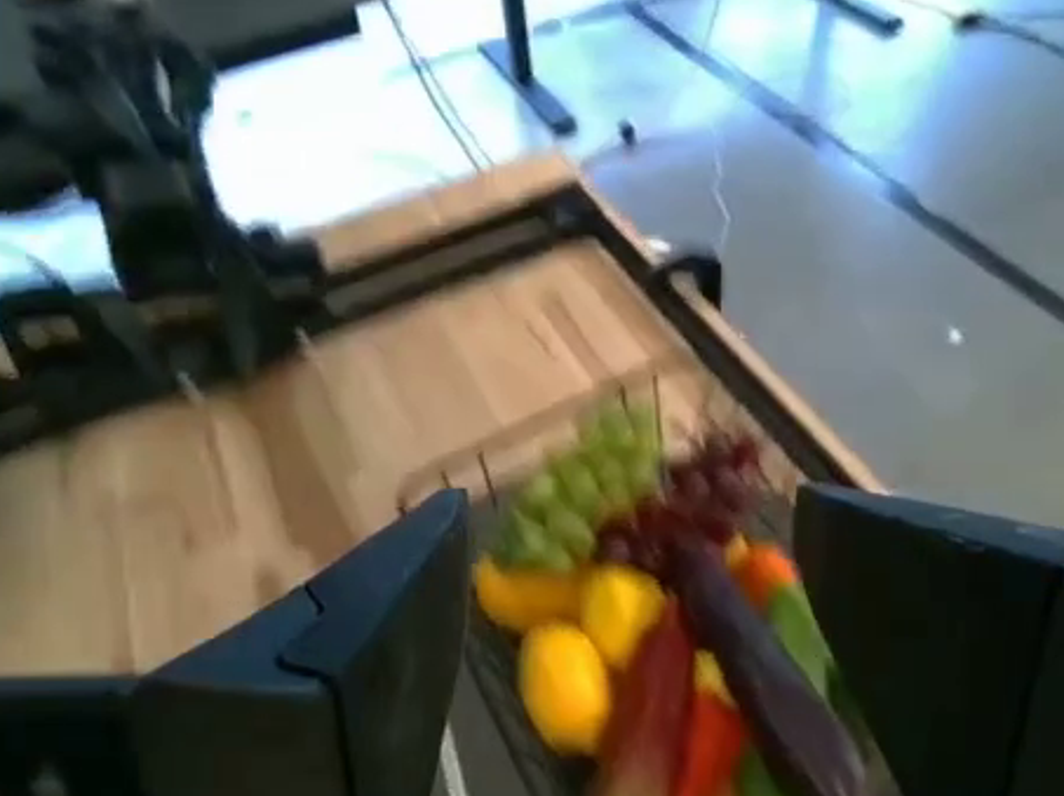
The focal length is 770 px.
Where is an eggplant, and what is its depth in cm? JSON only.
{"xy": [811, 752], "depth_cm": 34.6}
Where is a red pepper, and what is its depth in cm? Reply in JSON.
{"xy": [717, 724], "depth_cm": 39.1}
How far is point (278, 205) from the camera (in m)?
2.352
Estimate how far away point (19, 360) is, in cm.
45.0
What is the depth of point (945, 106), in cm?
254.5
